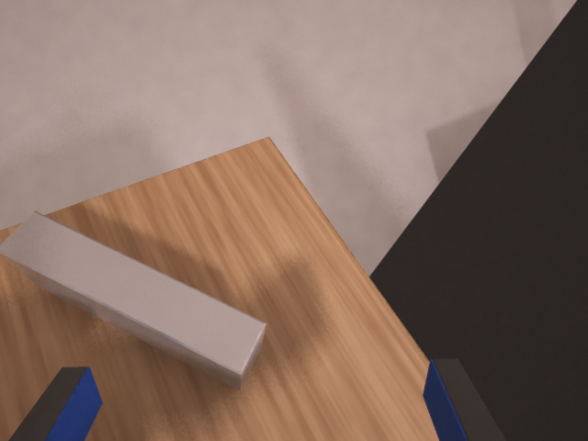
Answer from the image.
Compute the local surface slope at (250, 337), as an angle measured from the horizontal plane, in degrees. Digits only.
1

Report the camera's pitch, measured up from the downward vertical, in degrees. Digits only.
32

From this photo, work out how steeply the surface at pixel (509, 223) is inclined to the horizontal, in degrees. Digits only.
90

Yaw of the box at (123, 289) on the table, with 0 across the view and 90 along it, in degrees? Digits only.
24

